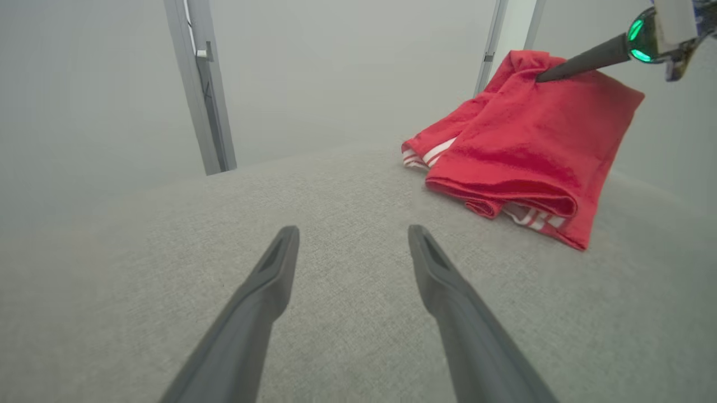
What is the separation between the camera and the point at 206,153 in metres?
0.57

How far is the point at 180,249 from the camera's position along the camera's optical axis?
0.20 metres

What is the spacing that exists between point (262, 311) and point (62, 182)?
0.60m

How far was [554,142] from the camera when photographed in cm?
27.0

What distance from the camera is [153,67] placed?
455mm

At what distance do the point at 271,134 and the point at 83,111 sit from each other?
327mm

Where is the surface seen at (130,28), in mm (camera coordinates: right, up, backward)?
(-355, 262, -414)

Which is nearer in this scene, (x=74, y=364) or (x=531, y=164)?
(x=74, y=364)

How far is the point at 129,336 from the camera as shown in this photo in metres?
0.14

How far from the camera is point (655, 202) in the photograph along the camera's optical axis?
0.32 metres

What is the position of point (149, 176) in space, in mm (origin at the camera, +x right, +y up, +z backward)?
(-399, 35, -523)

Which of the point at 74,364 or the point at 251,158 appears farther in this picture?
the point at 251,158

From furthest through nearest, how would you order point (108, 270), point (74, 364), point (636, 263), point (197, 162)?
1. point (197, 162)
2. point (636, 263)
3. point (108, 270)
4. point (74, 364)

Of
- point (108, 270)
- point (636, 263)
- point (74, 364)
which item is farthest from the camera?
point (636, 263)

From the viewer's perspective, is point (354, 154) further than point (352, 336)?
Yes

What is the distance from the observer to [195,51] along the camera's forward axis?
0.48 m

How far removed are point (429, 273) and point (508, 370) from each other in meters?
0.03

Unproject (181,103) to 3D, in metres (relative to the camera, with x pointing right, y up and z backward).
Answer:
(-0.327, 0.170, -0.505)

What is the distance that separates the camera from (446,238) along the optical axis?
0.738 feet

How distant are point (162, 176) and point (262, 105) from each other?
248mm

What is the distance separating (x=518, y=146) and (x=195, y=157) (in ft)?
1.88

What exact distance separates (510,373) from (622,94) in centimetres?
34.8

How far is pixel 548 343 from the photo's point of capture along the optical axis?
157 mm
